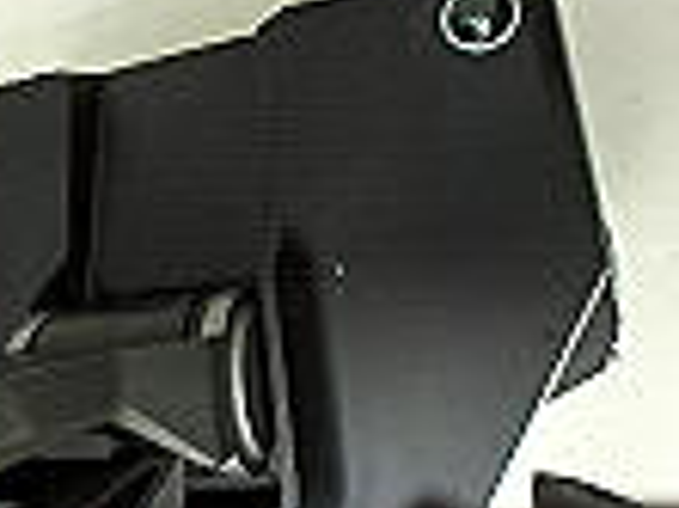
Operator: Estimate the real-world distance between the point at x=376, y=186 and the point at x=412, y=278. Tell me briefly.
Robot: The distance is about 7 centimetres.
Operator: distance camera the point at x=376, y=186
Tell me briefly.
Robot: 42 centimetres or so.
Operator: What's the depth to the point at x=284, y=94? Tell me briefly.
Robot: Roughly 44 centimetres.
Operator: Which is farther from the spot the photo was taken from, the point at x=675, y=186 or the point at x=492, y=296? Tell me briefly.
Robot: The point at x=675, y=186 is deeper.
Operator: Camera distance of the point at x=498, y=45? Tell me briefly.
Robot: Roughly 41 centimetres from the viewpoint.
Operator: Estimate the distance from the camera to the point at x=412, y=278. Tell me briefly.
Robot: 40 centimetres.
